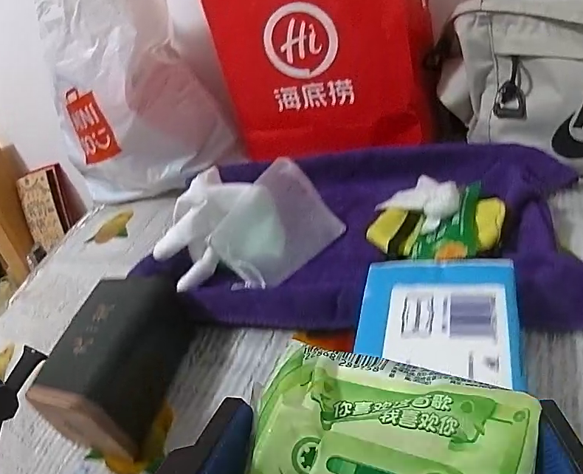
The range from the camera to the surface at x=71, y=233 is 61.8 centimetres.
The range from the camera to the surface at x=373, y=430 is 9.3 centimetres.
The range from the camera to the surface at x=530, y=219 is 30.9 centimetres.
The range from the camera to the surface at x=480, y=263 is 25.0 centimetres.
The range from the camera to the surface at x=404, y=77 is 43.9 centimetres.
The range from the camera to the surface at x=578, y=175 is 37.3 centimetres.
